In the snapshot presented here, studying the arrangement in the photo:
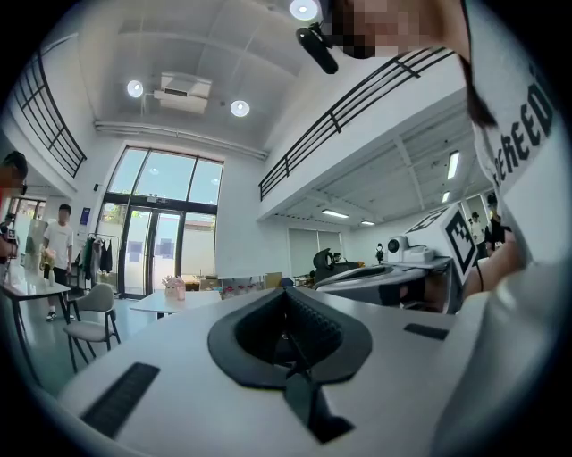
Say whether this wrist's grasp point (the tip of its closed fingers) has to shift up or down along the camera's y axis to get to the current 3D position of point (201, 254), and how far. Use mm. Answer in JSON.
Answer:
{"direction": "down", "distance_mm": 820}

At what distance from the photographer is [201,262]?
3.409 meters

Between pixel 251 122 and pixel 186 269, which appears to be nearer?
pixel 186 269

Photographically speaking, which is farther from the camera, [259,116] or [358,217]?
[358,217]

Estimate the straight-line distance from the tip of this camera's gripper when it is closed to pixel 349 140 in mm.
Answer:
2345

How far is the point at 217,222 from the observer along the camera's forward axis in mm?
3704

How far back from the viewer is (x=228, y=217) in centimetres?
391.5

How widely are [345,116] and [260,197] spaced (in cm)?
353.0

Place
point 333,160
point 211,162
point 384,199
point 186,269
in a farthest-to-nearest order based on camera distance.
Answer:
point 211,162, point 384,199, point 186,269, point 333,160

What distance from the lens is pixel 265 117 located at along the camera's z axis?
3.819 meters

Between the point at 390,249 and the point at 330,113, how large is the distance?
10.257 feet

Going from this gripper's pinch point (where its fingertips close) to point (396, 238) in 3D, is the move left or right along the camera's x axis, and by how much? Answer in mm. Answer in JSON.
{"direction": "right", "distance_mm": 128}

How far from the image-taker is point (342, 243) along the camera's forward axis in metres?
6.970

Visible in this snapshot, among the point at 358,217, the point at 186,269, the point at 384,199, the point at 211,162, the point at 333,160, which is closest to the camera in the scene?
the point at 333,160

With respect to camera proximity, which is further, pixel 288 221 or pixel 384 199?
pixel 288 221

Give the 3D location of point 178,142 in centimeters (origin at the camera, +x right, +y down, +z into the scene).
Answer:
(-347.8, -273.3, 337.1)

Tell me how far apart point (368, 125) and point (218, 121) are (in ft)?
15.393

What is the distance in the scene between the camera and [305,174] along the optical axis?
2.586m

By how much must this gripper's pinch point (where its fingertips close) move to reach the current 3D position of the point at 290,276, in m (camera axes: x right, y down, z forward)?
(0.260, 1.783, 4.462)

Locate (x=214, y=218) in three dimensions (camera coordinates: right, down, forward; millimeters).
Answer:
(-2164, -196, 3938)

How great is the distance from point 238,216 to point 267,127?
3383 mm

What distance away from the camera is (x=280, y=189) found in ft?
11.102

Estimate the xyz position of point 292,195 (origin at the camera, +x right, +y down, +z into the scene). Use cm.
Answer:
(20.7, -63.3, 292.2)

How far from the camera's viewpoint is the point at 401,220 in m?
5.017

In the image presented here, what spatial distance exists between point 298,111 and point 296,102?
0.283 meters

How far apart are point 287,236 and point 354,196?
267.4 cm

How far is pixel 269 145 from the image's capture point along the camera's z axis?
450.3 centimetres
